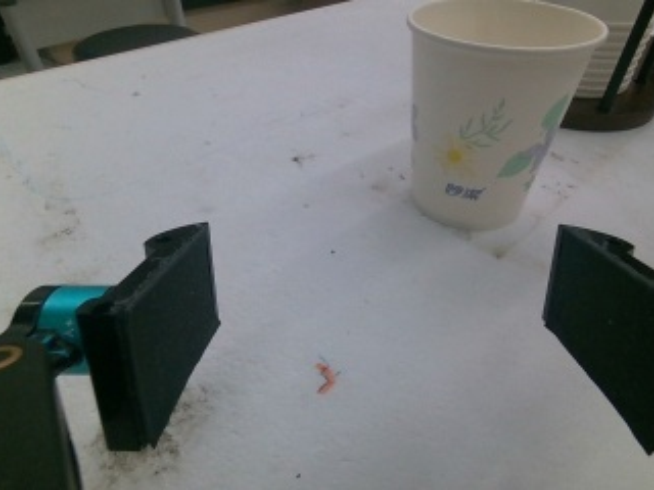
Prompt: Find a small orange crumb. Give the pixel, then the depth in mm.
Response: (x=328, y=376), 143 millimeters

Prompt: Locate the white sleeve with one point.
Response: not found

